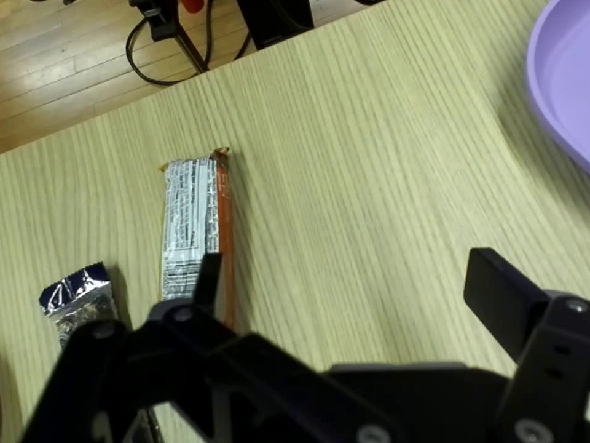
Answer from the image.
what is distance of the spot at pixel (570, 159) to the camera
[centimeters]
26.2cm or so.
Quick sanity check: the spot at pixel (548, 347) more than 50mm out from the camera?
Yes.
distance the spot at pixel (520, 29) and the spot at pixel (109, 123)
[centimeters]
Looks like 27.2cm.
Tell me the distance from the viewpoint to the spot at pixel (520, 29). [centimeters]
28.4cm, roughly.
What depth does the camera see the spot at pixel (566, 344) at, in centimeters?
It's 9.7cm away.
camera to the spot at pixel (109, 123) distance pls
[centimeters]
It's roughly 30.8cm from the lens.
